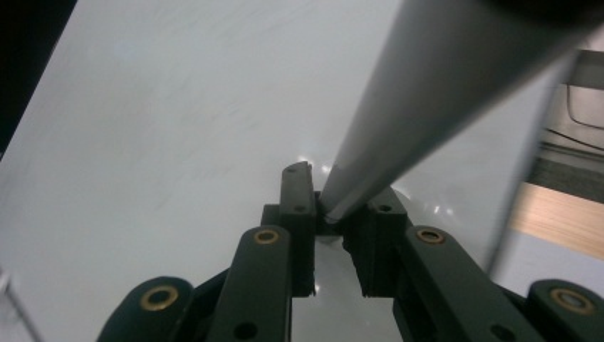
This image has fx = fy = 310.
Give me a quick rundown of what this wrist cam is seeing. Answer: Black gripper fingers with brass-coloured rings at their joints reach in from the bottom, and a thick grey stick-like object runs from their tips to the top right. Behind them is a shiny, pale surface with some light reflections. Off to the right there's a wood-coloured strip, a dark grey patch and some thin dark cables.
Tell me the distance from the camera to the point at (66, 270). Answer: 0.202 m
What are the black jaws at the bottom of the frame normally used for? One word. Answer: Gripping
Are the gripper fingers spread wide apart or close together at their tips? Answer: The fingertips are close together, with only a narrow gap between them.
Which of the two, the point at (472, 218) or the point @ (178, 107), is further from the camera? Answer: the point @ (178, 107)
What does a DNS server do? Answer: Translates domain names into IP addresses
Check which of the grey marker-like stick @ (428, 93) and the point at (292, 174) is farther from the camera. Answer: the point at (292, 174)
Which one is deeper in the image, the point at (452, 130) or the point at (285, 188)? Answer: the point at (285, 188)
